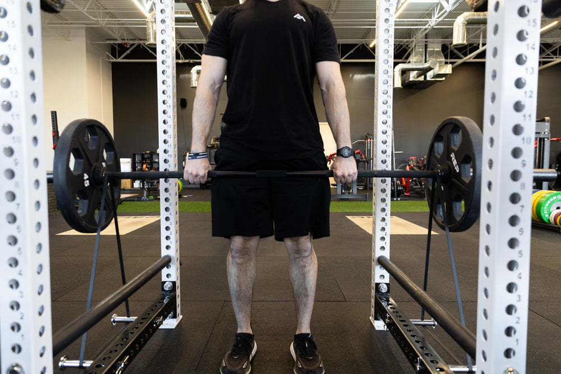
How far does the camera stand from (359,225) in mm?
4316

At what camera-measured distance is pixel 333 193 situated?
838 cm

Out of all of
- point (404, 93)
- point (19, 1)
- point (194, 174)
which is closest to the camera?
point (19, 1)

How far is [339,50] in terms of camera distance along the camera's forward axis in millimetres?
10203

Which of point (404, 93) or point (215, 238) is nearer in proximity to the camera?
point (215, 238)

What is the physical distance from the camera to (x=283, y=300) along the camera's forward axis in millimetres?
2012

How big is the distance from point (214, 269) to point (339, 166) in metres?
1.63

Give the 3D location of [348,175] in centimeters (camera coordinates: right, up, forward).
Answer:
(26, 5, 131)

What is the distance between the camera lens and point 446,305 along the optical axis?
194 cm

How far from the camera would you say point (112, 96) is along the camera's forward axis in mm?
10461

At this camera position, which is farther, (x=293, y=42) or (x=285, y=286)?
(x=285, y=286)

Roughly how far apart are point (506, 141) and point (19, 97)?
2.91 feet

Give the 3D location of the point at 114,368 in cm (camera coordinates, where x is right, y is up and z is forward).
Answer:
(-54, -59, 111)

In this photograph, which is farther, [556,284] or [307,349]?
[556,284]

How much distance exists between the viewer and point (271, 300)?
6.58ft

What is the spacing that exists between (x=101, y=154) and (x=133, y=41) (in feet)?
30.6

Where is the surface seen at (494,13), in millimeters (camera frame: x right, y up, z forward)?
(397, 323, 631)

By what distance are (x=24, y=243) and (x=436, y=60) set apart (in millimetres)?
9942

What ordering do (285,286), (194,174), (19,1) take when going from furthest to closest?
1. (285,286)
2. (194,174)
3. (19,1)

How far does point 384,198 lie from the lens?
1.63 m

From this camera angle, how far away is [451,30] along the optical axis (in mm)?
9141

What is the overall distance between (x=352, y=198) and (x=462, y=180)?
5.95 m

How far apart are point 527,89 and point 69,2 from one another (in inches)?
363
